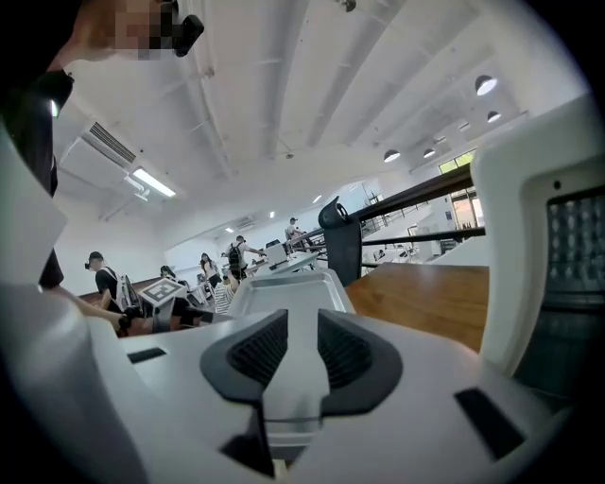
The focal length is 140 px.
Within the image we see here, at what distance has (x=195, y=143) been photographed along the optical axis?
2.023 metres

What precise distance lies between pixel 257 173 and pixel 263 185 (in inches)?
15.57

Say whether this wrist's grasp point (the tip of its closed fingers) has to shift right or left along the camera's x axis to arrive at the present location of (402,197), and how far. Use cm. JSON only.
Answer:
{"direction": "right", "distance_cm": 44.4}

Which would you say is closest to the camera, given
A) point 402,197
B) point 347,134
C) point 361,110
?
point 402,197

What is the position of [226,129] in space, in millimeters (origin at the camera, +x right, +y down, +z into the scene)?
(-1474, -2110, 2194)

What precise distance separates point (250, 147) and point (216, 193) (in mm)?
1531

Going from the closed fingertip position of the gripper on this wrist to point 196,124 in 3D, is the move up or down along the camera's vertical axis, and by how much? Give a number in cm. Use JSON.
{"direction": "up", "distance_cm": 196.4}

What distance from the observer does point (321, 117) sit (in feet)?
9.618

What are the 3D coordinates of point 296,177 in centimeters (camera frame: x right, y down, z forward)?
(-17.2, -182.8, 408.3)

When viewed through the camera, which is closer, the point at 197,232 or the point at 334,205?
the point at 334,205

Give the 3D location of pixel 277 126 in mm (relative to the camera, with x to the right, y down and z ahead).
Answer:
(-527, -2398, 2575)

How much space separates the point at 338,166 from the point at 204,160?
3.865 m

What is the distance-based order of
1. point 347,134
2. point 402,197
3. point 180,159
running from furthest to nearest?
1. point 347,134
2. point 180,159
3. point 402,197

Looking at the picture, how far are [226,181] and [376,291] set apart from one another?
426.6cm

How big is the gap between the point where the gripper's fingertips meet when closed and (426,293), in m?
0.404

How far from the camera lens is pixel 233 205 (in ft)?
11.987

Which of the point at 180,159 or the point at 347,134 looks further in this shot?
the point at 347,134

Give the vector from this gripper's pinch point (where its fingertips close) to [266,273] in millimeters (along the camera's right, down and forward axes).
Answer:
(-400, 350, 1455)

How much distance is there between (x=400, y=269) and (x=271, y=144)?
389.6cm

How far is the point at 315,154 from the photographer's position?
4100mm

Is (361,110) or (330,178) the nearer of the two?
(361,110)

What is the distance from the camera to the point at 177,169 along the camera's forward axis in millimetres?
2306

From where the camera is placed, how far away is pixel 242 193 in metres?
3.692

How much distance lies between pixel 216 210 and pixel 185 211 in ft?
2.981

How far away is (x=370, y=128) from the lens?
3416 millimetres

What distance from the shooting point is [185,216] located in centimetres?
326.0

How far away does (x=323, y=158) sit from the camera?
4190 millimetres
